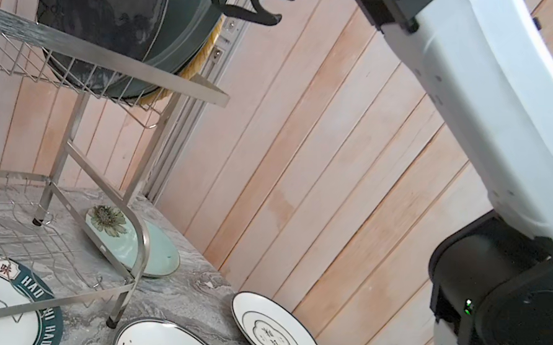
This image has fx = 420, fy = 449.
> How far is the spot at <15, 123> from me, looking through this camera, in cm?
66.9 cm
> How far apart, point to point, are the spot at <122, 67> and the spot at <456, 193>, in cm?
65.2 cm
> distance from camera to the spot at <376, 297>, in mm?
849 mm
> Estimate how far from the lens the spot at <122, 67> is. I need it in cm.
32.8 cm
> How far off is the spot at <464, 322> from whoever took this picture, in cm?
38.6 cm
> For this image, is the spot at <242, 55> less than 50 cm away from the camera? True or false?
false
